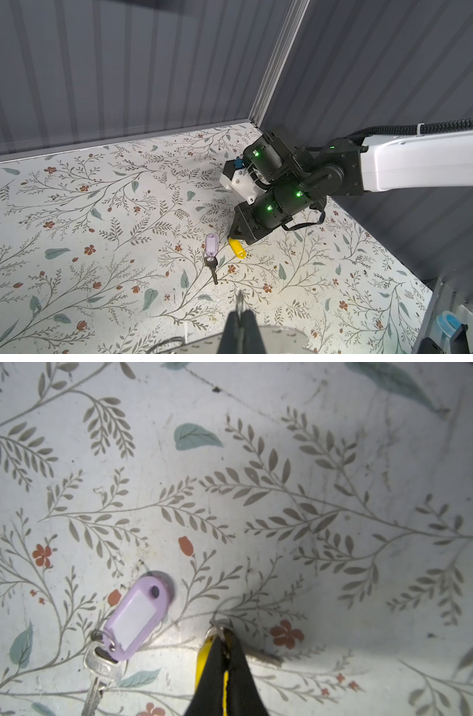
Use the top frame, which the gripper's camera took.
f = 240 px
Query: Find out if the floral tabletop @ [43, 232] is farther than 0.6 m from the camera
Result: no
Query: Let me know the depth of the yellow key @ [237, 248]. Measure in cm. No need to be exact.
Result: 48 cm
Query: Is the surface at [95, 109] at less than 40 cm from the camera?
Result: no
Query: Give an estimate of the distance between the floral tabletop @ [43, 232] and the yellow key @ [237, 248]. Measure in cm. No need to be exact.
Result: 33 cm
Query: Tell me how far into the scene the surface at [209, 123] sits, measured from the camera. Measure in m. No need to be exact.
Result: 0.83 m
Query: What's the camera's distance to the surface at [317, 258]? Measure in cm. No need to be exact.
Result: 54 cm
